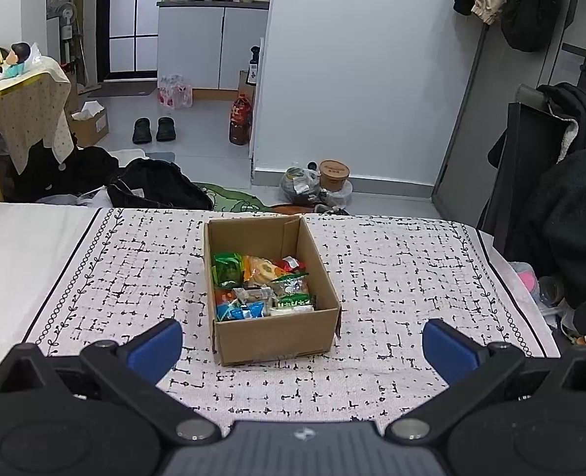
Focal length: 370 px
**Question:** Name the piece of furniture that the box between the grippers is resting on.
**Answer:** A white speckled table

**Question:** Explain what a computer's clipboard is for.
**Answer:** It temporarily holds copied or cut data so that it can be pasted somewhere else.

**Question:** Need depth of the point at 334,174 from the camera.
**Answer:** 5.2ft

**Question:** What's the distance from my viewpoint to the snack packets at 261,288?
**Answer:** 1.7ft

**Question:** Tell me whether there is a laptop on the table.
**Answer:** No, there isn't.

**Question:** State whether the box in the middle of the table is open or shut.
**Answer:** It is open.

